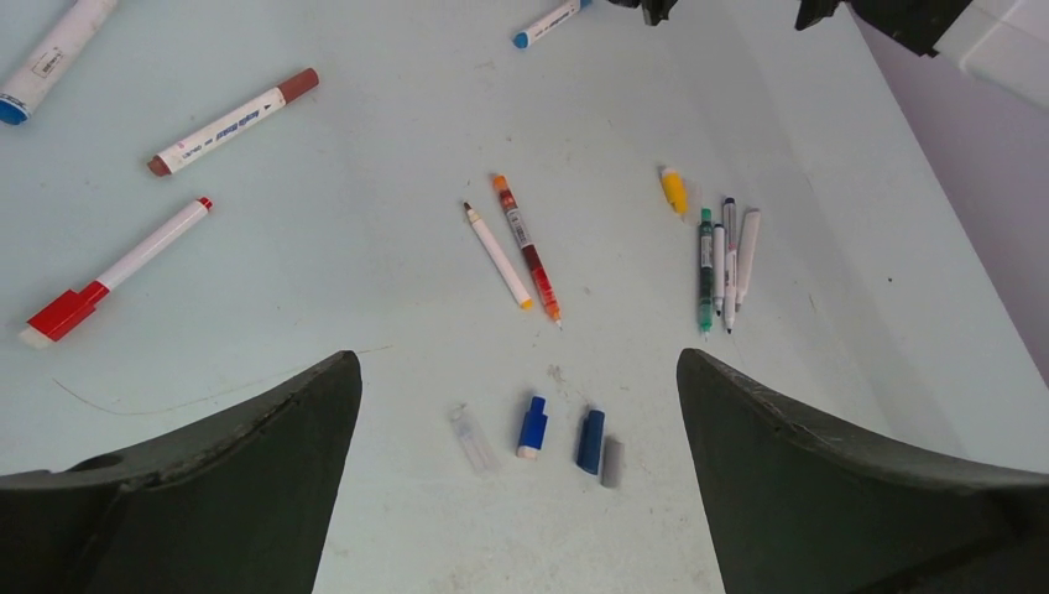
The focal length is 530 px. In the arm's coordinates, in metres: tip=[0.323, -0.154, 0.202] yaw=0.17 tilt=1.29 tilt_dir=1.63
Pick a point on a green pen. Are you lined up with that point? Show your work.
Green pen: at (704, 228)
Going straight down, the gripper lands at: (403, 442)
Error right in the image ~ 0.243 m
Error up in the image ~ 0.192 m
Image right, in the arm's axes = (cos(yaw), sin(yaw)) = (cos(0.17), sin(0.17)) = (0.986, 0.169)
Image up, in the arm's axes = (-sin(yaw), cos(yaw)) = (-0.169, 0.986)
Move = error right * image right + error up * image up = 0.243 * (0.986, 0.169) + 0.192 * (-0.169, 0.986) = (0.207, 0.230) m
Goal = tip + move = (0.323, -0.154) + (0.207, 0.230) = (0.530, 0.076) m
Distance to move = sqrt(0.207**2 + 0.230**2) = 0.309 m
Lined up (within 0.02 m)? 0.309 >= 0.02, so no
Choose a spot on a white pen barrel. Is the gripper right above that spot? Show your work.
White pen barrel: at (168, 232)
Going straight down, the gripper lands at: (403, 442)
Error right in the image ~ -0.142 m
Error up in the image ~ 0.108 m
Image right, in the arm's axes = (cos(yaw), sin(yaw)) = (cos(0.17), sin(0.17)) = (0.986, 0.169)
Image up, in the arm's axes = (-sin(yaw), cos(yaw)) = (-0.169, 0.986)
Move = error right * image right + error up * image up = -0.142 * (0.986, 0.169) + 0.108 * (-0.169, 0.986) = (-0.158, 0.082) m
Goal = tip + move = (0.323, -0.154) + (-0.158, 0.082) = (0.165, -0.072) m
Distance to move = sqrt((-0.158)**2 + 0.082**2) = 0.178 m
Lined up (within 0.02 m)? 0.178 >= 0.02, so no
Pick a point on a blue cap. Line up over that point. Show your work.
Blue cap: at (588, 458)
Going straight down, the gripper lands at: (403, 442)
Error right in the image ~ 0.120 m
Error up in the image ~ -0.005 m
Image right, in the arm's axes = (cos(yaw), sin(yaw)) = (cos(0.17), sin(0.17)) = (0.986, 0.169)
Image up, in the arm's axes = (-sin(yaw), cos(yaw)) = (-0.169, 0.986)
Move = error right * image right + error up * image up = 0.120 * (0.986, 0.169) + (-0.005) * (-0.169, 0.986) = (0.119, 0.015) m
Goal = tip + move = (0.323, -0.154) + (0.119, 0.015) = (0.442, -0.139) m
Distance to move = sqrt(0.119**2 + 0.015**2) = 0.120 m
Lined up to begin with (within 0.02 m)? 0.120 >= 0.02, so no
